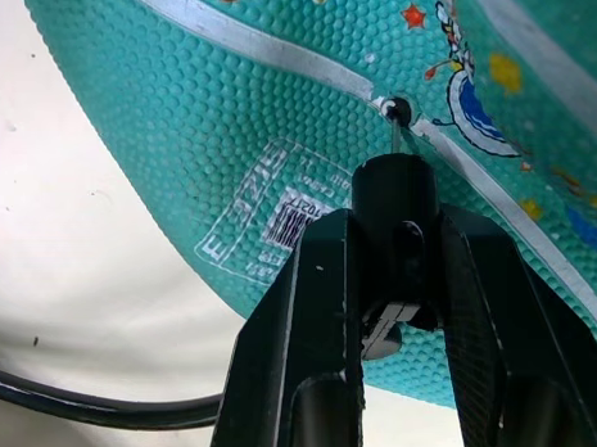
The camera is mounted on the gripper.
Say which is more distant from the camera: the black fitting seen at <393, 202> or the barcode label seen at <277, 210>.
The barcode label is further away.
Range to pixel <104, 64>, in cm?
10 centimetres.
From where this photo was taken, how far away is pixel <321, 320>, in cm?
The depth is 7 centimetres.
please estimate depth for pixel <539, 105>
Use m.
The camera is 0.06 metres from pixel <539, 105>.
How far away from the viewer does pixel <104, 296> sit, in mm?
Close to 182 millimetres.
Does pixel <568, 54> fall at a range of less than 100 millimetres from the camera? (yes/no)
Yes
